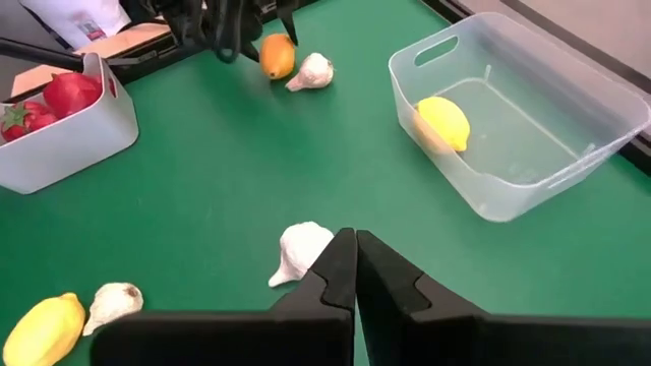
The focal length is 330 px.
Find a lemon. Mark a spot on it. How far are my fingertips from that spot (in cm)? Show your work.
Where the fingertips would meet: at (359, 242), depth ≈ 10.9 cm
Lemon: at (441, 115), depth ≈ 33.7 cm
Ahead = object depth - fingertip depth = 33.7 - 10.9 = 22.8 cm
Right of the fingertips ≈ 10.7 cm
Down from the fingertips ≈ -9.1 cm
Total distance = √(ahead² + right² + down²) = √(22.8² + 10.7² + (-9.1)²) = 26.8 cm
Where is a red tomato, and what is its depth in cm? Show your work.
Pixel: (73, 90)
Edges: (63, 73), (81, 109)
Size in pixels = √((81 - 63)² + (109 - 73)²) = 40 px
True size ≈ 4.6 cm
Depth = focal length · true size / size in pixels = 330 · 4.6 / 40 = 37.9 cm
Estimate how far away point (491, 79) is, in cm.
39.8
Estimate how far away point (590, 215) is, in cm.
30.0
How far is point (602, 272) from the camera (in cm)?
27.3
